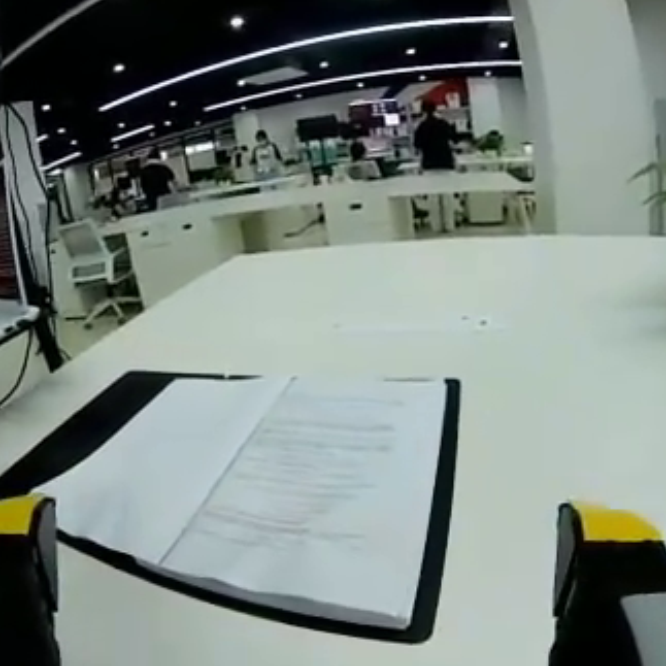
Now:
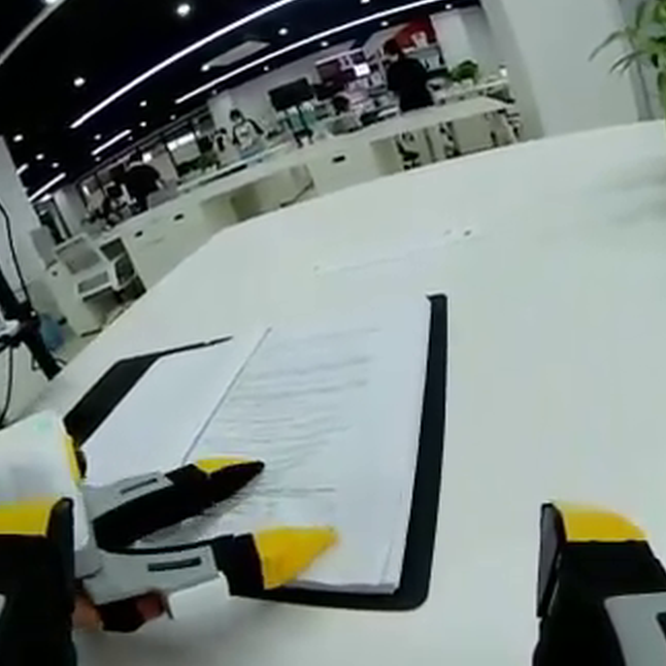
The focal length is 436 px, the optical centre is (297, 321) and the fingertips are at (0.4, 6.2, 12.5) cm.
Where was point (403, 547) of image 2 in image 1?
[414, 593]
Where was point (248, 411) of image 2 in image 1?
[275, 453]
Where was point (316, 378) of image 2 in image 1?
[340, 435]
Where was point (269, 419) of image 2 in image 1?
[294, 464]
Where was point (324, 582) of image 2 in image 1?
[343, 613]
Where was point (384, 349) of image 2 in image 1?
[405, 422]
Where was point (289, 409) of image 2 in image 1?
[315, 459]
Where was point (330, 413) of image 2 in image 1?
[354, 470]
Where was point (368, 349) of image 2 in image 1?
[390, 419]
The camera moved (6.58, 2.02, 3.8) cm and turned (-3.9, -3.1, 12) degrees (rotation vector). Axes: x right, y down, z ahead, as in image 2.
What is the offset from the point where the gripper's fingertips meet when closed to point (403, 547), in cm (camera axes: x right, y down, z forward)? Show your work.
Match in image 1: (414, 593)
Lens distortion: too large to triangulate
Estimated depth ~ 19.8 cm
Right of the camera ~ 5.4 cm
Down from the camera ~ 11.6 cm
Offset = (right, down, depth) - fingertips = (5.4, 11.6, 19.8) - (0.4, 6.2, 12.5) = (5.0, 5.4, 7.3) cm
Between the fingers? no
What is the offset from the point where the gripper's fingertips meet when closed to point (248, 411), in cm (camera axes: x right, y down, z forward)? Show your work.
Match in image 1: (275, 453)
Lens distortion: small
Corrected for the turn = (275, 453) rotated by (3.9, 3.1, -12) degrees = (323, 421)
Shift in x = 323 - 248 = 75 px
Pixels from centre = 323 - 297 = 26 px
Depth = (focal length * move right - pixels from centre * move ahead) / shift = (436 * 6.58 - 26 * 3.8) / 75 = (2868.88 - 98.8) / 75 = 2770.08 / 75 = 36.9 cm
Right of the camera = (x - centre x) * depth / focal length = (248 - 297) * 36.9 / 436 = -4.1 cm
Down from the camera = (y - centre y) * depth / focal length = (411 - 321) * 36.9 / 436 = 7.6 cm
Offset = (right, down, depth) - fingertips = (-4.1, 7.6, 36.9) - (0.4, 6.2, 12.5) = (-4.5, 1.4, 24.4) cm
Between the fingers? no
